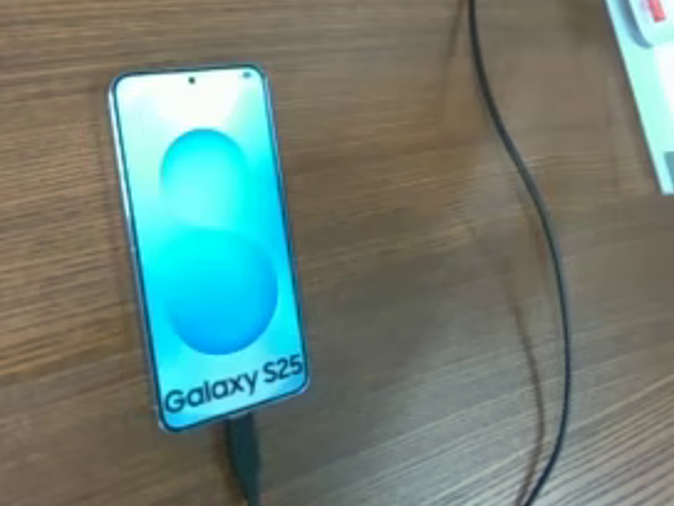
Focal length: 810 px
How long does the phone measure from end to end? -> Somewhere around 144 millimetres.
I'd like to know the width of the phone. -> Around 68 millimetres, I'd say.
